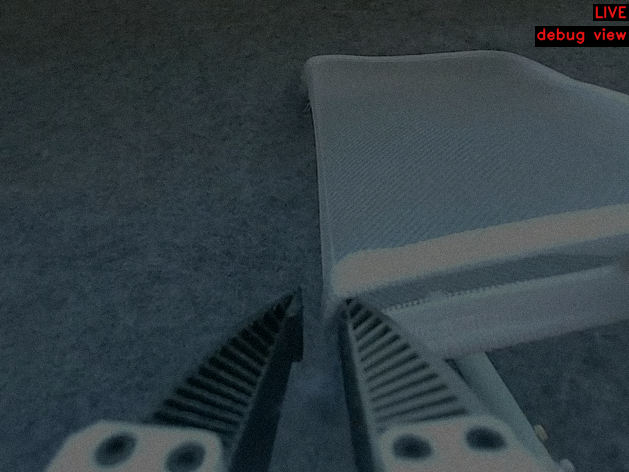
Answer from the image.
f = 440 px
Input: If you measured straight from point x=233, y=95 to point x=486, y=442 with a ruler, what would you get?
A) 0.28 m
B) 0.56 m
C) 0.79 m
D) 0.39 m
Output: A
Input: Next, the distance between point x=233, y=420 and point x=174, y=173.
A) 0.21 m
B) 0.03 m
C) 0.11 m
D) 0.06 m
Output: A
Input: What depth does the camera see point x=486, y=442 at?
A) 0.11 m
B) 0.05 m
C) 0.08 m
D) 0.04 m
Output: C
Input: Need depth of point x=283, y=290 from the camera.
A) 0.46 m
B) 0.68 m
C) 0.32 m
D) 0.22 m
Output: D
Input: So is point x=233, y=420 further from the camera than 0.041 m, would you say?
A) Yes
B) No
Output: A
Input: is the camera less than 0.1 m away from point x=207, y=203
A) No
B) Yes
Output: A
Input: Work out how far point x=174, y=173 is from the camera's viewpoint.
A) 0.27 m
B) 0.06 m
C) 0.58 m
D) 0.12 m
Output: A
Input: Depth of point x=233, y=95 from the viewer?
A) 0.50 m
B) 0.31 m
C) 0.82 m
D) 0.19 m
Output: B
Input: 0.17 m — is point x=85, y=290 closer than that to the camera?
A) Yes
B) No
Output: B
